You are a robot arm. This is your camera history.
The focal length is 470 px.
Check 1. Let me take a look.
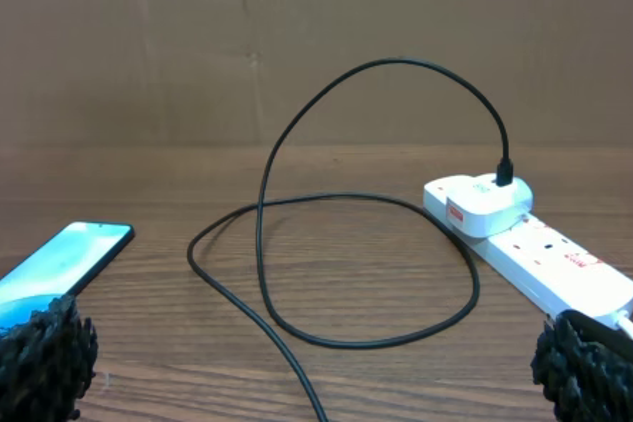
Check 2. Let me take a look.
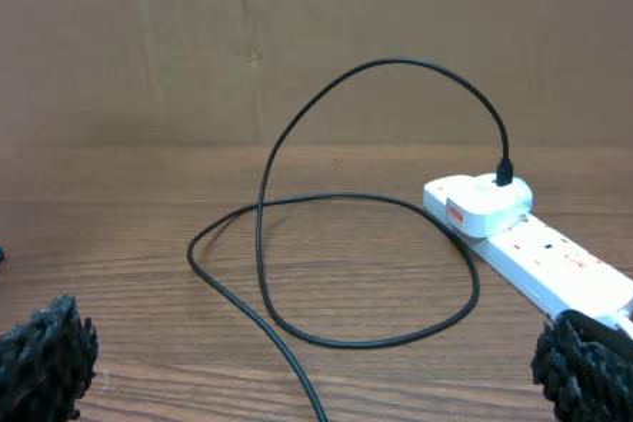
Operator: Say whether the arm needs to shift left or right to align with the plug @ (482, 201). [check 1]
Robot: right
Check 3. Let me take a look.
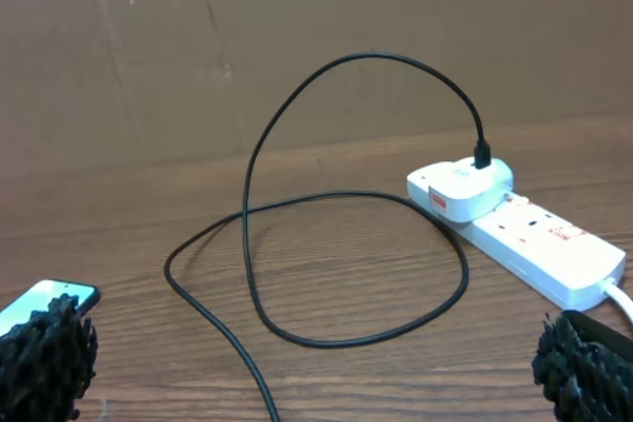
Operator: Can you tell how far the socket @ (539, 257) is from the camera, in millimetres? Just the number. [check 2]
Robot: 352
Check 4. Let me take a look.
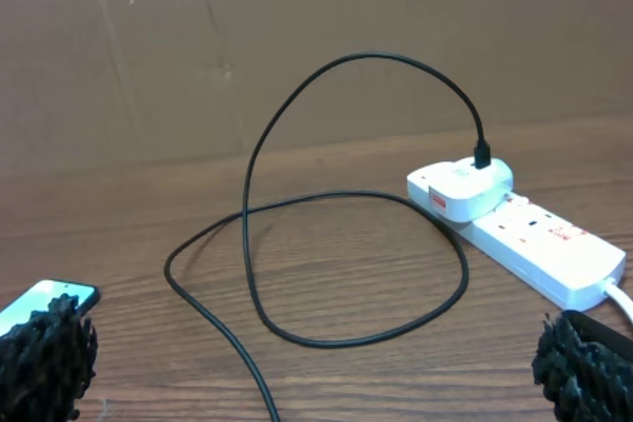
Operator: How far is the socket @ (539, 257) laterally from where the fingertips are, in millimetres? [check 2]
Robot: 160 to the right
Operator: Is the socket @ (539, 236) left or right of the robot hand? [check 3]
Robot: right
